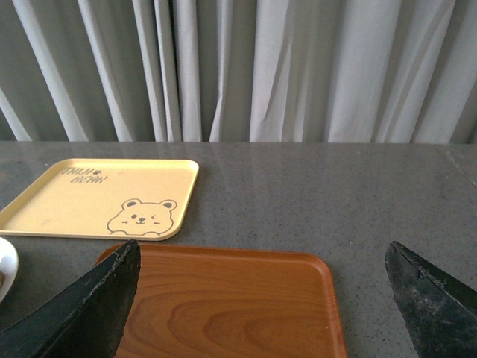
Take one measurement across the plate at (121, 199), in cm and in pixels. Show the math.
Physical span ~ 31.1 cm
Opposite edges: (16, 198), (189, 200)
Span in pixels = sqrt((189 - 16)**2 + (200 - 198)**2) = 173 px
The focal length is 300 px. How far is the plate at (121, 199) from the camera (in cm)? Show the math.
Distance from the camera = focal length * physical span / span in pixels = 300 * 31.1 / 173 = 53.9 cm
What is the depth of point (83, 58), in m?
0.655
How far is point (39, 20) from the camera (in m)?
0.585
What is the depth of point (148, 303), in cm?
34.9
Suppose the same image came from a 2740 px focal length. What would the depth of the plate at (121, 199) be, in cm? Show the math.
Distance from the camera = focal length * physical span / span in pixels = 2740 * 31.1 / 173 = 492.6 cm
